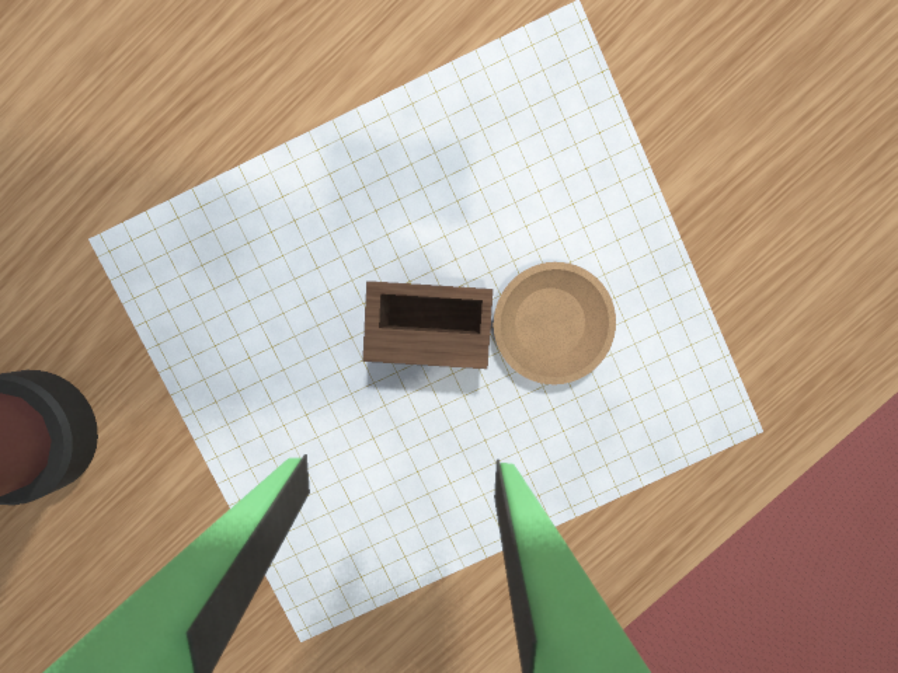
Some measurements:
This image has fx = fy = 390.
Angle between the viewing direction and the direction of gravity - 4°
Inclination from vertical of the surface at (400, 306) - 90°
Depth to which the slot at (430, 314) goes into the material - 0.039 metres
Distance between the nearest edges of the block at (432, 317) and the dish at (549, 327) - 0.004 metres
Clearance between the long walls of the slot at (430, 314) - 0.021 metres
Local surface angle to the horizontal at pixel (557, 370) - 45°
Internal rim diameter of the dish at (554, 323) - 0.072 metres
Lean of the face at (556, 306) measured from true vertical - 90°
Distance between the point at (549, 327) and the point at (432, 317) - 0.081 metres
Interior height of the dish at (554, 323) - 0.012 metres
